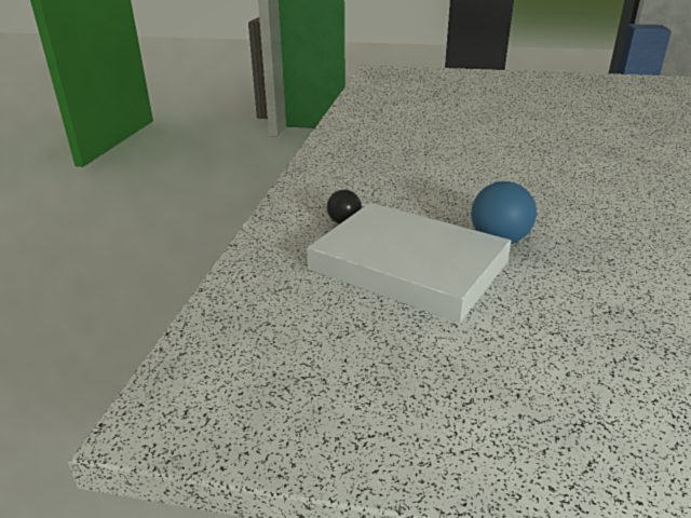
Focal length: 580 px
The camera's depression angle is 31°.
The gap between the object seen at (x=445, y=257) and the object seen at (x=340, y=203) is 0.5 centimetres.
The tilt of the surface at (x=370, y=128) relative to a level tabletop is 0°.
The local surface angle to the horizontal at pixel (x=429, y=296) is 90°.
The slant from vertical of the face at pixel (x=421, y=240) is 90°.
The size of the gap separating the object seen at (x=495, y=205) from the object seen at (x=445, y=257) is 0.6 centimetres.
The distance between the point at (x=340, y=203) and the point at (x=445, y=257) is 14.6 centimetres.
